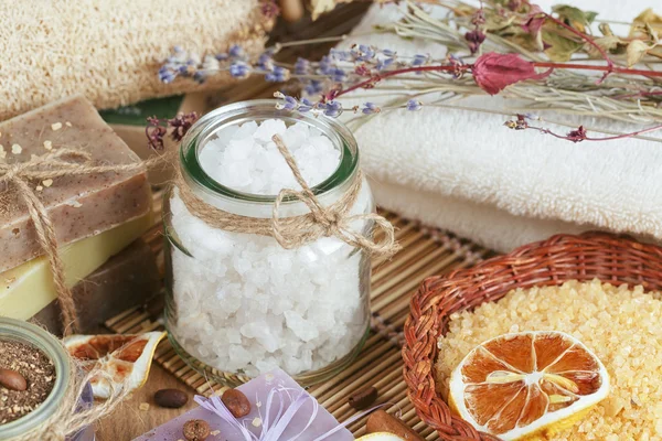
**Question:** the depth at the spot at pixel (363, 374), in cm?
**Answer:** 49.0

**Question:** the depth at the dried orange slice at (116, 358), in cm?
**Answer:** 46.1

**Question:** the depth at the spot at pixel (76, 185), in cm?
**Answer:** 46.2

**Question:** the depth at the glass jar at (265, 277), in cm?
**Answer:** 44.0

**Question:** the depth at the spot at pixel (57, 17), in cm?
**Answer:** 50.6

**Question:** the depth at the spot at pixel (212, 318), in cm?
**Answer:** 45.9

